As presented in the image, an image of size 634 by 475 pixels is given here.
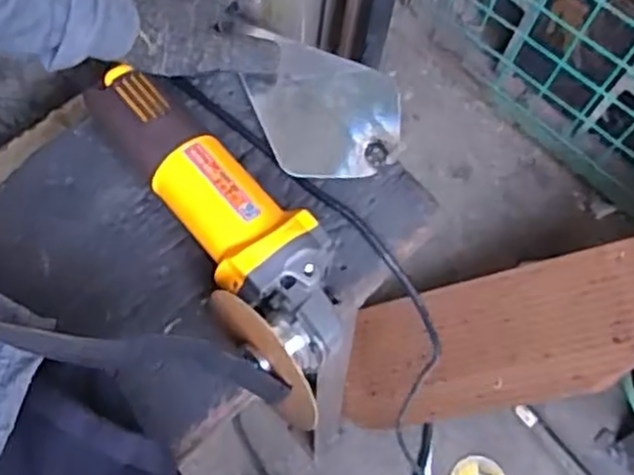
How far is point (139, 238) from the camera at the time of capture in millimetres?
543

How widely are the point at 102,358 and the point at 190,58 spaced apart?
0.765ft

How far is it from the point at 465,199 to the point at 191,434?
620 mm

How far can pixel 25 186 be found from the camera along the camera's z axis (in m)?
0.55

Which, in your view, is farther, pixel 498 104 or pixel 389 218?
pixel 498 104

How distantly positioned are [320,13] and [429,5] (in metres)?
0.18

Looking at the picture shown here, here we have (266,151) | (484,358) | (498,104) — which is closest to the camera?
(266,151)

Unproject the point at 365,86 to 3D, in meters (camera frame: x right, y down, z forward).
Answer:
(0.039, -0.122, 0.596)

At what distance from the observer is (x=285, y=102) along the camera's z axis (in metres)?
0.59

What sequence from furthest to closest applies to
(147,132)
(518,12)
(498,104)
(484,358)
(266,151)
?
(498,104) > (518,12) > (484,358) > (266,151) > (147,132)

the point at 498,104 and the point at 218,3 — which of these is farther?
the point at 498,104

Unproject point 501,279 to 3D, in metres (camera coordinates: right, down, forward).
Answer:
(0.205, 0.046, 0.839)

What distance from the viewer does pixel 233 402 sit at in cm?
50.5

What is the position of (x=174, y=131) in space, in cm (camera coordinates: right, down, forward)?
(-10.0, -7.4, 51.0)

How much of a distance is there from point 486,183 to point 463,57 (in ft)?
0.59

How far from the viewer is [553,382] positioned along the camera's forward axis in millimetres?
800

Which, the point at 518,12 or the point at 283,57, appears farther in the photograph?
the point at 518,12

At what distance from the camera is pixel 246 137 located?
57.2 cm

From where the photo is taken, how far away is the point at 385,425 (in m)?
0.88

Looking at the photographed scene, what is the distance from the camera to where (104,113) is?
0.53 metres

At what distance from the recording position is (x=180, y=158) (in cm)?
50.1

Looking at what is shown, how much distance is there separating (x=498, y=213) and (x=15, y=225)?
2.211ft

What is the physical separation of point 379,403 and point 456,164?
353 millimetres
